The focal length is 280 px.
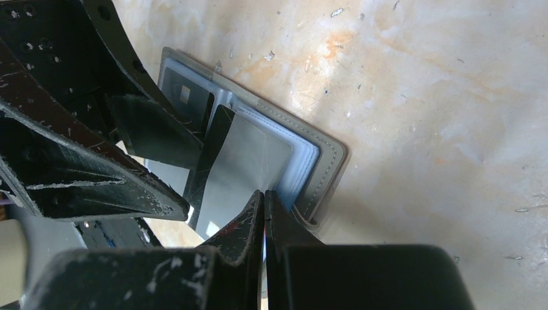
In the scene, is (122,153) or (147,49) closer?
(122,153)

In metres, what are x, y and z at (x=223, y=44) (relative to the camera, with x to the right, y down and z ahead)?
(-0.032, -0.071, 0.177)

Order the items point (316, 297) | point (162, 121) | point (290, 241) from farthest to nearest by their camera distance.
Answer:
1. point (162, 121)
2. point (290, 241)
3. point (316, 297)

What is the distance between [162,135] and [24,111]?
0.07m

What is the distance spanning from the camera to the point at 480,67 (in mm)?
99

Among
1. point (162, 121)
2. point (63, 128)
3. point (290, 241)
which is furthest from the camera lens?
point (162, 121)

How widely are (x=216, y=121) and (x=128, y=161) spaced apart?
0.181 ft

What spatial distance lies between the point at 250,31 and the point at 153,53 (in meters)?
0.11

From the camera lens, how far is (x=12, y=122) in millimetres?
127

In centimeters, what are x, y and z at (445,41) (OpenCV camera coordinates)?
(6.5, -4.4, 10.5)

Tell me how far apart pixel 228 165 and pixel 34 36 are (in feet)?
0.38

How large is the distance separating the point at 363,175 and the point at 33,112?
0.15 m

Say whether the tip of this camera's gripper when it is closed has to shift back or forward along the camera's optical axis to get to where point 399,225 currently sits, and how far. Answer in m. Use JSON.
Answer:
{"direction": "back", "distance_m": 0.028}

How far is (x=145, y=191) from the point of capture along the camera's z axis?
0.477 feet

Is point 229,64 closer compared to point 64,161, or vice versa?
point 64,161

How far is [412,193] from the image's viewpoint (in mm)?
116

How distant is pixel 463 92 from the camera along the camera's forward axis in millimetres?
103

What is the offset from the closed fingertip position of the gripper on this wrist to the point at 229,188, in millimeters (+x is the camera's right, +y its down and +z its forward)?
(-23, -1, 19)

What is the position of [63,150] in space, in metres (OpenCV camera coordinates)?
(-0.109, -0.003, 0.142)

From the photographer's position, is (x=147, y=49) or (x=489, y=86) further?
(x=147, y=49)

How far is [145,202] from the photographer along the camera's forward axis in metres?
0.15

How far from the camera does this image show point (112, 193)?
15.3 centimetres

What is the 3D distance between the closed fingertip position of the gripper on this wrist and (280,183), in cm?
1.0

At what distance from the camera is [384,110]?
0.12 meters

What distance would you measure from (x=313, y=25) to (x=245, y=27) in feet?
0.15

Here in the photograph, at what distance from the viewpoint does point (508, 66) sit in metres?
0.09

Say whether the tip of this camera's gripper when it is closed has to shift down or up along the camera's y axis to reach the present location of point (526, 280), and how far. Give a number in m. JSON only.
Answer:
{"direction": "down", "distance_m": 0.023}
